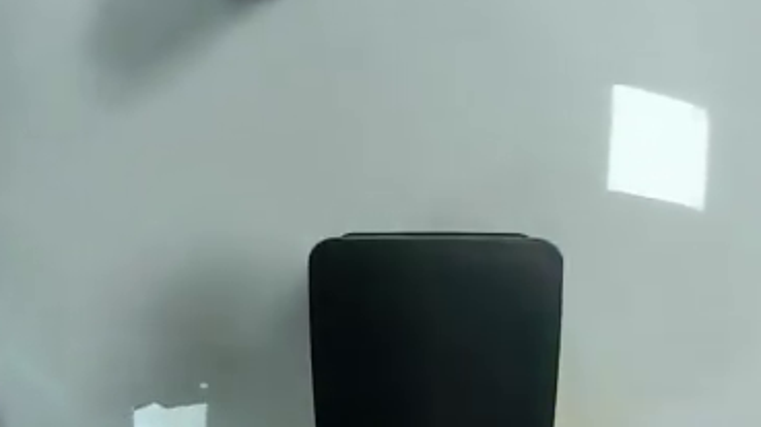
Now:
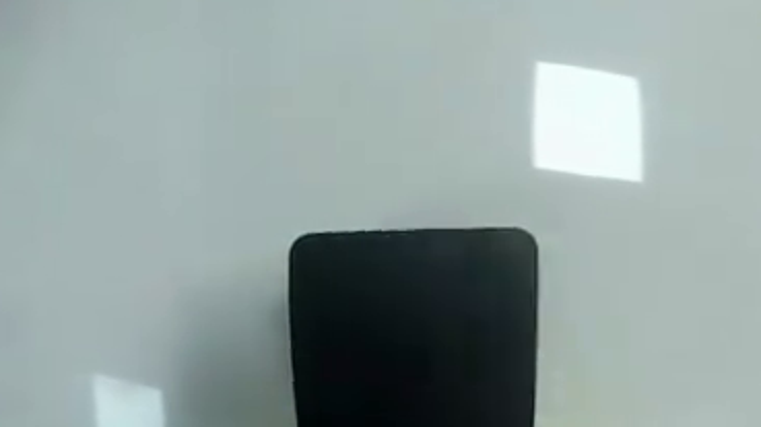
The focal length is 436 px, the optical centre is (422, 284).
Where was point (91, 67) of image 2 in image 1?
[746, 262]
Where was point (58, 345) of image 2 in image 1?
out of view
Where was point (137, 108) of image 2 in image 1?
out of view
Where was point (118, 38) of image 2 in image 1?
out of view
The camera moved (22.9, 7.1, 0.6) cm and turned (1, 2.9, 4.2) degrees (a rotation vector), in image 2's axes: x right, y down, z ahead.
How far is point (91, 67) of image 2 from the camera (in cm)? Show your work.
Match in image 1: (746, 262)
Lens distortion: too large to triangulate
Depth ≈ 11.5 cm
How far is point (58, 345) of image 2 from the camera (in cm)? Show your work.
Match in image 1: out of view, so can't triangulate
Depth ≈ 11.9 cm
